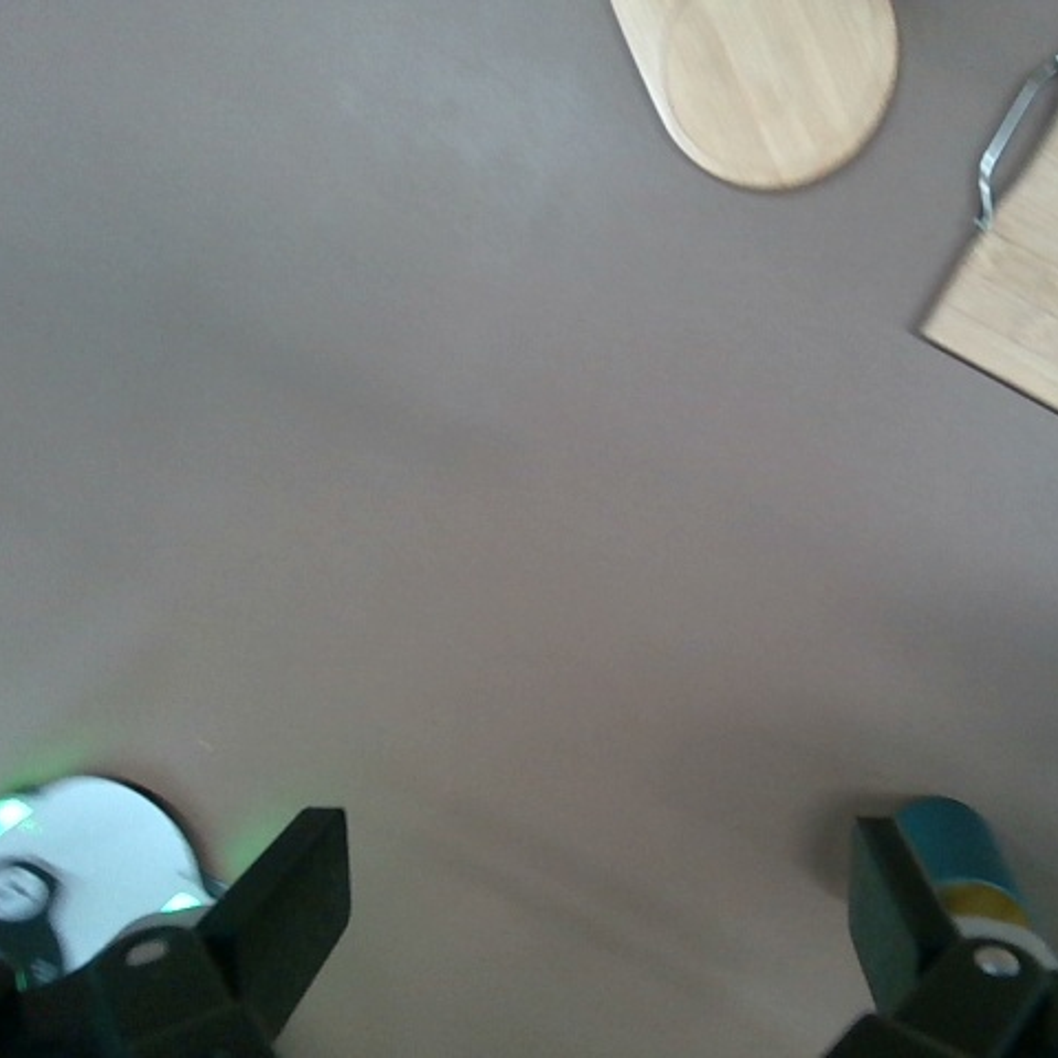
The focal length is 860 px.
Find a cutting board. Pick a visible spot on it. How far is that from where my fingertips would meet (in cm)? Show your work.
Where the fingertips would meet: at (601, 861), depth ≈ 16.4 cm
Cutting board: at (772, 89), depth ≈ 47.5 cm
Forward = object depth - fingertip depth = 47.5 - 16.4 = 31.1 cm
Right of the fingertips ≈ 7.6 cm
Down from the fingertips ≈ -31.4 cm
Total distance = √(forward² + right² + down²) = √(31.1² + 7.6² + (-31.4)²) = 44.8 cm
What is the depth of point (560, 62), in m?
0.494
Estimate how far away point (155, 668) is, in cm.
62.3
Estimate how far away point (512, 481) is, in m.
0.553
